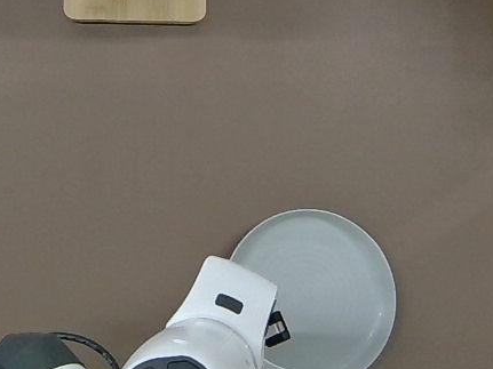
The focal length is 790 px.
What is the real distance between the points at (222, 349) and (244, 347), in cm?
6.4
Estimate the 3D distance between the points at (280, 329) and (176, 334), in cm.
22.7
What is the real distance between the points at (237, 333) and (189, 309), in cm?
4.2
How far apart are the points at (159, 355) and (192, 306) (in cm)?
13.1
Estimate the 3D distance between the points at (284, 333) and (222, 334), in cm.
15.9
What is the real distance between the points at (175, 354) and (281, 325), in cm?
26.0
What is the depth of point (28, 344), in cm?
55.9
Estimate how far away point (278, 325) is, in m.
0.732
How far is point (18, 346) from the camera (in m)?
0.558
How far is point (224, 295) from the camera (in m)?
0.629
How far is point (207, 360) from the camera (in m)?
0.504
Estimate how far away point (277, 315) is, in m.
0.734
